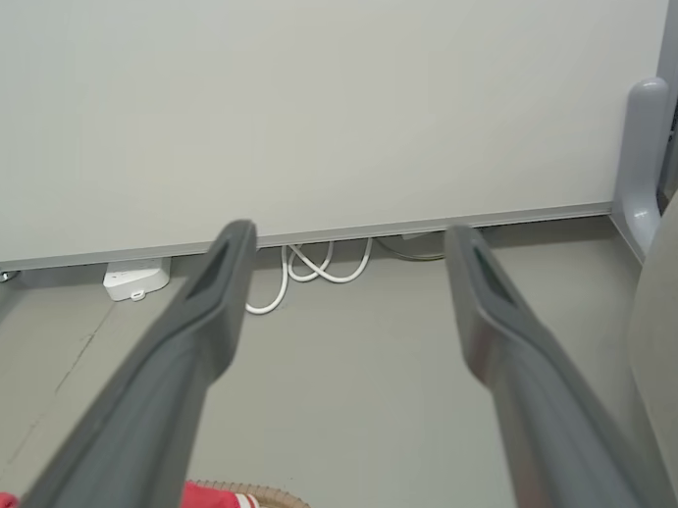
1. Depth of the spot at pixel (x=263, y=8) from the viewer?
47.0 cm
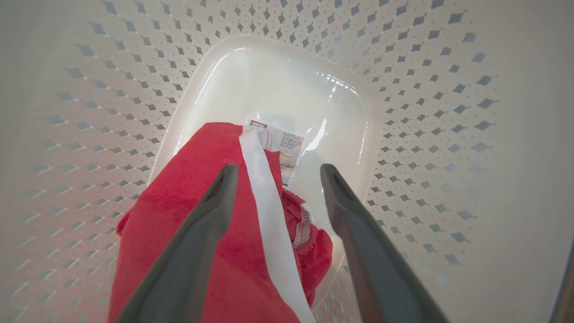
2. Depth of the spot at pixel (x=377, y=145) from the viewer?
19.3 cm
